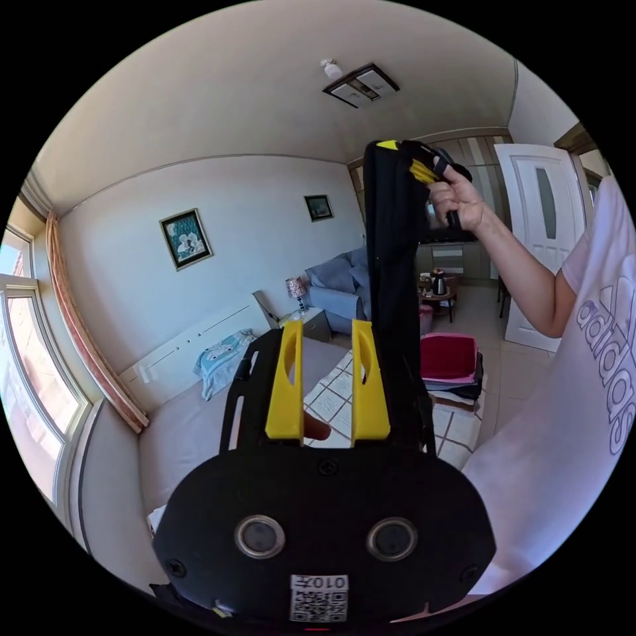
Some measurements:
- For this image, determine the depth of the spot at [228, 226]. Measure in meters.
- It's 2.09 metres away.
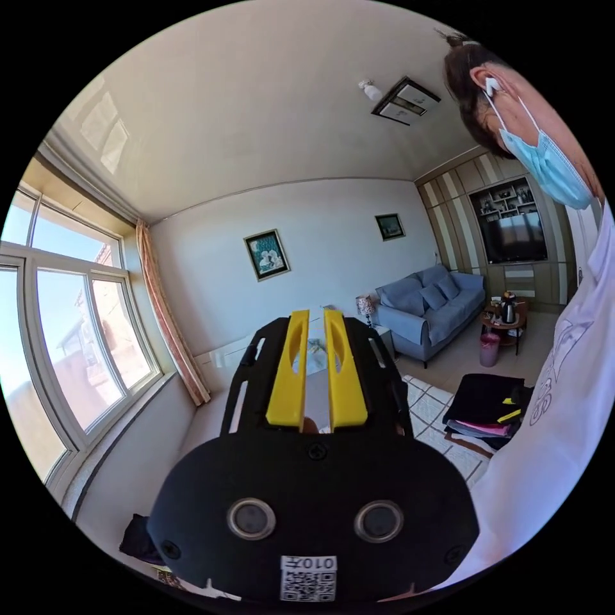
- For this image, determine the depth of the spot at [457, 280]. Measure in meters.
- It's 2.88 metres away.
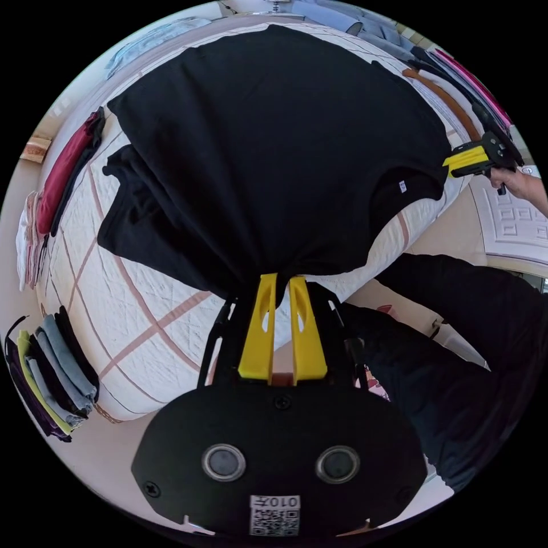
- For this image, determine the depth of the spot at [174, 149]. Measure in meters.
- It's 0.15 metres away.
